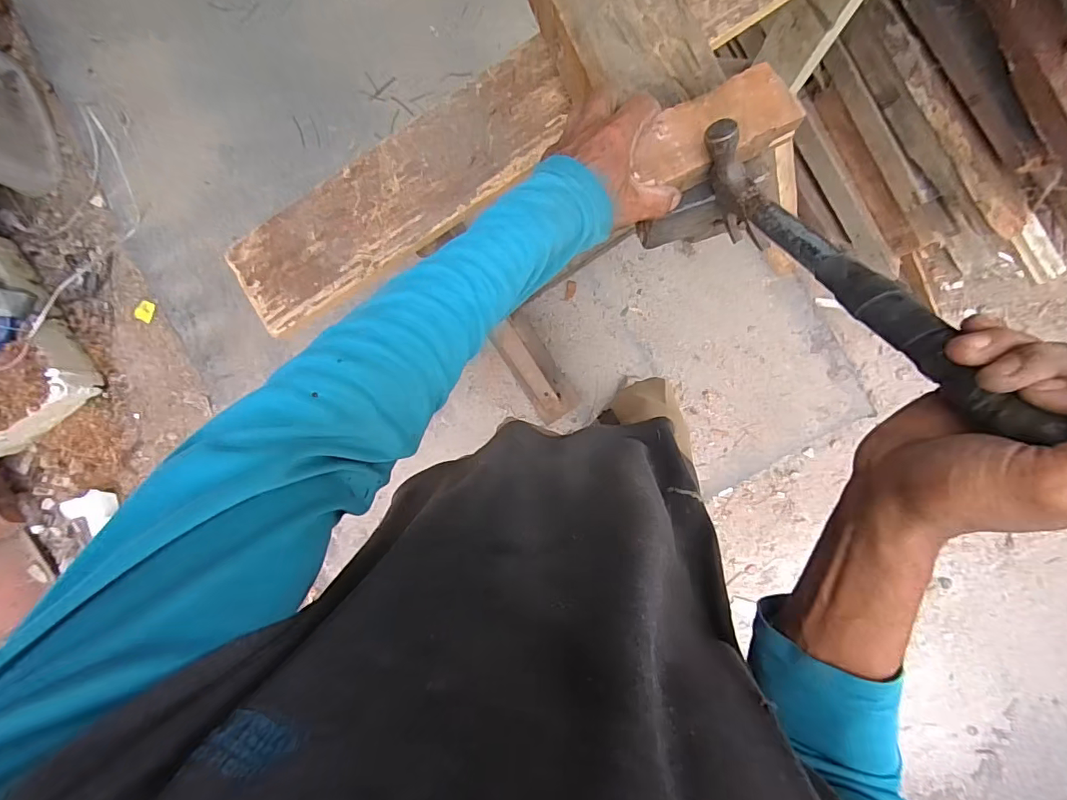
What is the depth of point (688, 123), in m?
0.398
